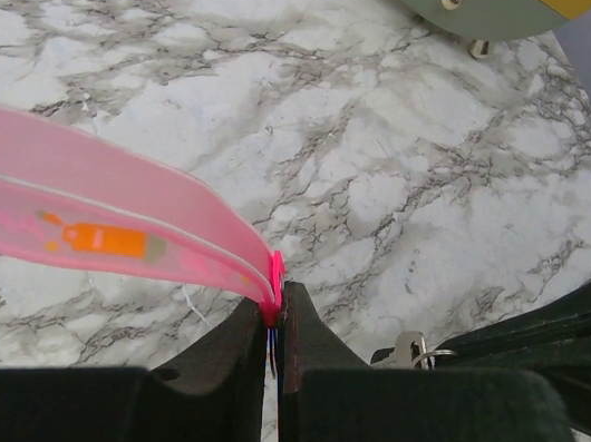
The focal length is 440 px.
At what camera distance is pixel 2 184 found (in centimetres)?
9.1

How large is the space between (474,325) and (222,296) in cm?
22.8

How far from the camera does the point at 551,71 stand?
554 millimetres

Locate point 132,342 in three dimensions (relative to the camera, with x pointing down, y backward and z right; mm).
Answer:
(78, -276, -105)

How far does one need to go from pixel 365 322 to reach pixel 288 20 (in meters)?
0.282

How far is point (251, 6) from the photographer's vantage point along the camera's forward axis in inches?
15.74

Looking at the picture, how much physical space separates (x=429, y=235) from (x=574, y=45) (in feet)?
1.339

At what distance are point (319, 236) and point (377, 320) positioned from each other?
82 mm

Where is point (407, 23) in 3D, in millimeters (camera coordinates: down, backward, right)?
(-212, -475, 120)

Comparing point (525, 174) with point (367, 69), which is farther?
point (525, 174)

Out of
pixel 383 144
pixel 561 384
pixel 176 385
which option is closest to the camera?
pixel 176 385

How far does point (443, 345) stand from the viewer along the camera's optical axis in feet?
0.535

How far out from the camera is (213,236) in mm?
101

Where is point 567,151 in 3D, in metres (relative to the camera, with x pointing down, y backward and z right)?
(-0.082, -0.515, 0.321)

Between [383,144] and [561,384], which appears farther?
[383,144]

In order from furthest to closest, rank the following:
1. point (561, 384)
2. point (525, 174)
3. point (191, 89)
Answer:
point (525, 174)
point (191, 89)
point (561, 384)

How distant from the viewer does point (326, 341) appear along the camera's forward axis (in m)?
0.091

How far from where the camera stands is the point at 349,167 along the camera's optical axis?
385 mm

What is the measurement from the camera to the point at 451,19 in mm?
452

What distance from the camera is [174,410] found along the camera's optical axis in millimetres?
39

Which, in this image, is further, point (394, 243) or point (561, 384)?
point (394, 243)

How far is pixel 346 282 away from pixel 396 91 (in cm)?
20.6

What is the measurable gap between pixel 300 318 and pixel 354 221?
0.271 meters
